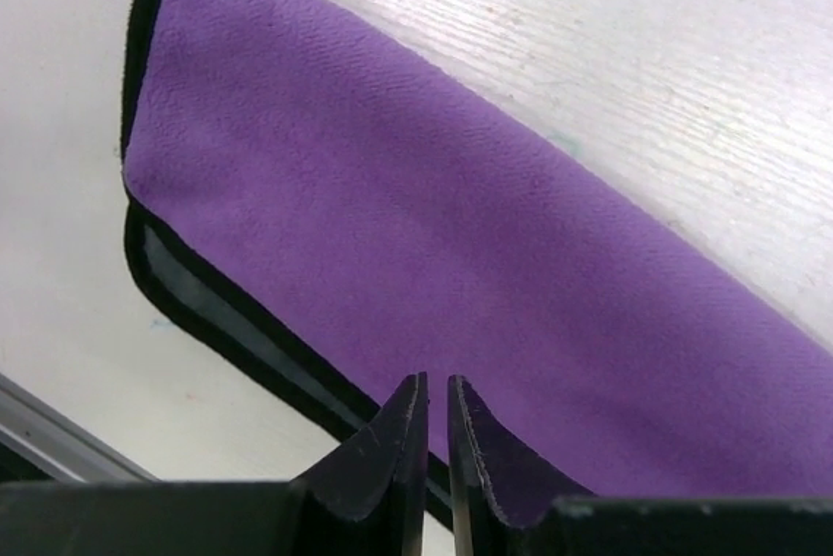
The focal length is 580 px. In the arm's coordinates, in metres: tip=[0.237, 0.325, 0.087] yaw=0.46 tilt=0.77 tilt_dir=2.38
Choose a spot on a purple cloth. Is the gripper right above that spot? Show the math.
Purple cloth: pixel (402, 223)
Going straight down, the gripper lands at: (497, 338)
Error right in the image ≈ -0.037 m
Error up in the image ≈ 0.043 m
Image right, in the arm's axes = (cos(yaw), sin(yaw)) = (cos(0.46), sin(0.46)) = (0.896, 0.444)
Image up, in the arm's axes = (-sin(yaw), cos(yaw)) = (-0.444, 0.896)
Move = error right × image right + error up × image up = -0.037 × (0.896, 0.444) + 0.043 × (-0.444, 0.896) = (-0.052, 0.022) m
New position = tip + move = (0.237, 0.325) + (-0.052, 0.022) = (0.185, 0.347) m
Length of the move = √((-0.052)² + 0.022²) = 0.056 m
Lined up (within 0.02 m)? 0.056 ≥ 0.02, so no
